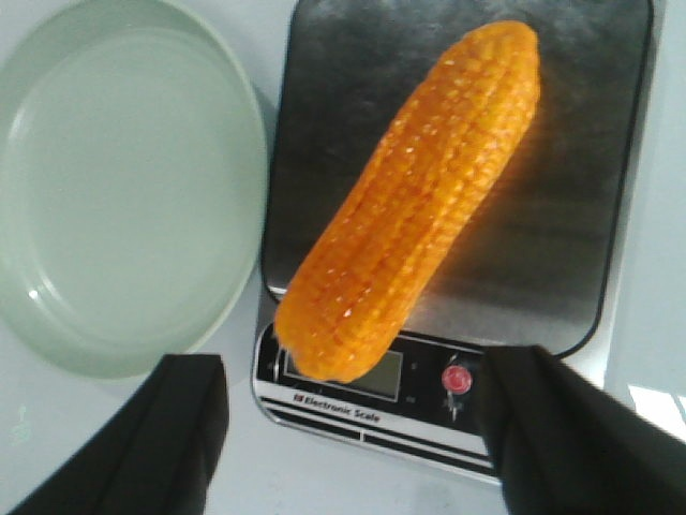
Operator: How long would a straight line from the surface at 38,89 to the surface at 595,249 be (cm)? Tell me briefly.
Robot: Around 30.4 centimeters, point to point.
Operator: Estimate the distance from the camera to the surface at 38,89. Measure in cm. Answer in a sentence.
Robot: It's 30.7 centimeters away.
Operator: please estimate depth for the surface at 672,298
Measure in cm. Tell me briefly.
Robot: Roughly 21.2 centimeters from the viewpoint.
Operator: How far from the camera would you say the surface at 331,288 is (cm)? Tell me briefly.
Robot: About 18.1 centimeters.
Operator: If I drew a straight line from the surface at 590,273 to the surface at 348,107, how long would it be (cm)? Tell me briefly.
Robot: approx 11.1 centimeters
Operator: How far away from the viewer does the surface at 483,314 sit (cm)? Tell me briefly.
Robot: Close to 20.1 centimeters.
